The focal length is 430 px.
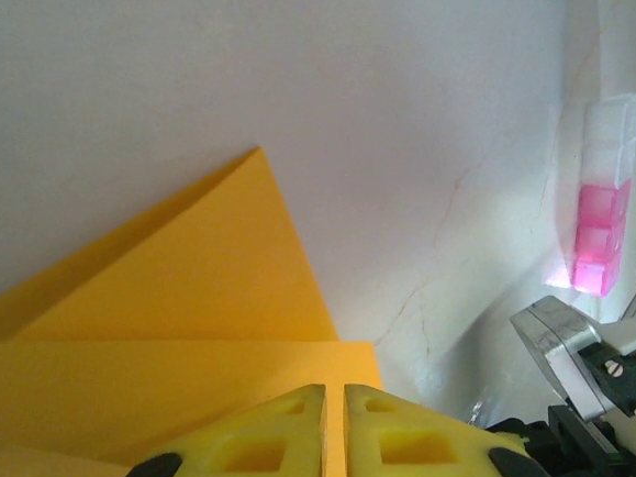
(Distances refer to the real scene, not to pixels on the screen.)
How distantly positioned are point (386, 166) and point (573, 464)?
0.162 metres

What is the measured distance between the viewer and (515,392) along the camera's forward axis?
288 millimetres

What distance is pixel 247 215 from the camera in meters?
0.116

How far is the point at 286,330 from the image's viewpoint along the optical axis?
13.3cm

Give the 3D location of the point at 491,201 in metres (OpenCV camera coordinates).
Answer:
(0.087, -0.018, 0.213)

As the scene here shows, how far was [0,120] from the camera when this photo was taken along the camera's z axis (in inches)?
3.07

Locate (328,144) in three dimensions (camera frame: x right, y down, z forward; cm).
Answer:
(0.3, -2.9, 13.2)

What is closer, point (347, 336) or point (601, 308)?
point (347, 336)

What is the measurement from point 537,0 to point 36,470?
0.856 ft

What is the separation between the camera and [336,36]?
12.7cm

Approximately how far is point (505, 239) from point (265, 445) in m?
0.198

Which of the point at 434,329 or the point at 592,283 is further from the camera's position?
the point at 592,283

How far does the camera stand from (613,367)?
6.10 inches

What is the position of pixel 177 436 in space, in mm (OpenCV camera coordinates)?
(-31, 44, 95)

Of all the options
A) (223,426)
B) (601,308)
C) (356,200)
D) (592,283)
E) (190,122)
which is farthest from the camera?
(601,308)

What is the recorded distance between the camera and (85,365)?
8.5cm

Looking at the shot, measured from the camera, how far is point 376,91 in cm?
14.3

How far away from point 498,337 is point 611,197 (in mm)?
138

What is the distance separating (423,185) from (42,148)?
0.129m

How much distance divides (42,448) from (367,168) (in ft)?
0.373

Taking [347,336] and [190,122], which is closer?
[190,122]

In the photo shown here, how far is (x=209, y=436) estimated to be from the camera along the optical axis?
0.069 m

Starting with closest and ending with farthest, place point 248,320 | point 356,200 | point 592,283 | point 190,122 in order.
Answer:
1. point 190,122
2. point 248,320
3. point 356,200
4. point 592,283
